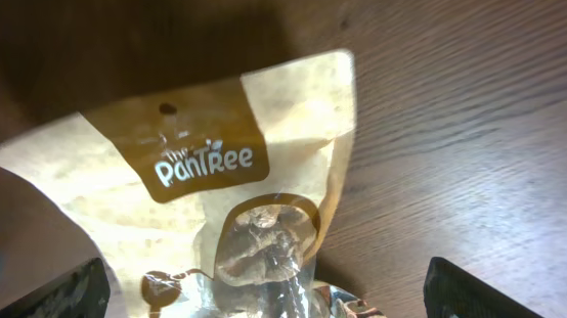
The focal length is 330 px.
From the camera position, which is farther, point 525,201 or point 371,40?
point 525,201

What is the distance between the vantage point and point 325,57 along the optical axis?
131mm

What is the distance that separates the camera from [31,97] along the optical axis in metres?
0.190

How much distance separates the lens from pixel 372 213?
0.671 ft

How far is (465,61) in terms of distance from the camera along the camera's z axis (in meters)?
0.174

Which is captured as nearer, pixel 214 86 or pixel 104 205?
pixel 214 86

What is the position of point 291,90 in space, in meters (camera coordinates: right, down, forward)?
(0.003, -0.029, 0.140)

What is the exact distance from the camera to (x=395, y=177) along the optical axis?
19.6 cm

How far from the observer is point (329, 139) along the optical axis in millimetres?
164

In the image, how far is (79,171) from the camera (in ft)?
0.505

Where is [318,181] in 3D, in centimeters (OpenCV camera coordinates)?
(1.8, 1.1, 17.1)

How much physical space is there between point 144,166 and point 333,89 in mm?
98

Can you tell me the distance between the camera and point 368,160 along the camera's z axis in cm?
19.3

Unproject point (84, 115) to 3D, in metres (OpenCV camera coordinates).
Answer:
(-0.084, -0.019, 0.136)

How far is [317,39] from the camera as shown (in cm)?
17.3

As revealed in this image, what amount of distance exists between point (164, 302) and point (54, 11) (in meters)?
0.176

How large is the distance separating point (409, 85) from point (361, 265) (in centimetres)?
11.6

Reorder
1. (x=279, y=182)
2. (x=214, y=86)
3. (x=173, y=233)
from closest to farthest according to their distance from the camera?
(x=214, y=86)
(x=279, y=182)
(x=173, y=233)

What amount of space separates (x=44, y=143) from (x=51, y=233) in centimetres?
11.6

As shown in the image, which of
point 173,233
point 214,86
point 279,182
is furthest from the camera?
point 173,233

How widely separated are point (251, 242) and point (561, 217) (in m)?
0.181

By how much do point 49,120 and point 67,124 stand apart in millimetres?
76

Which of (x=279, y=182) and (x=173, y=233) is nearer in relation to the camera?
(x=279, y=182)
